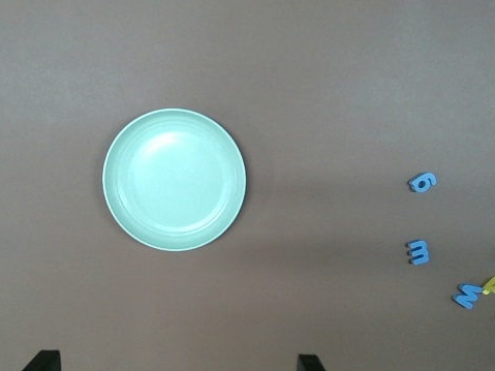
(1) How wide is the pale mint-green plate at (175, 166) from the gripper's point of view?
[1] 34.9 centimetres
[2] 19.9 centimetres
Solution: 2
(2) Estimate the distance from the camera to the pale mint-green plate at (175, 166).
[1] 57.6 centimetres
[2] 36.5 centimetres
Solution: 1
